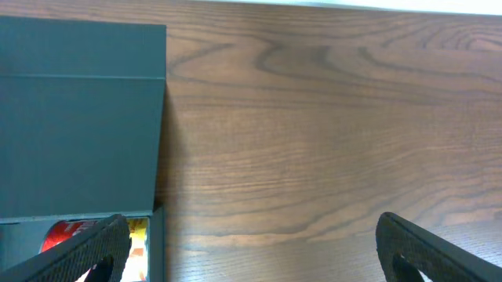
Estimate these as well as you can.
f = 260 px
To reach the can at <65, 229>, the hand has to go left.
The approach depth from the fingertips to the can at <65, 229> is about 124 mm.
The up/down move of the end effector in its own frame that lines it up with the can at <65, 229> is 121 mm down.
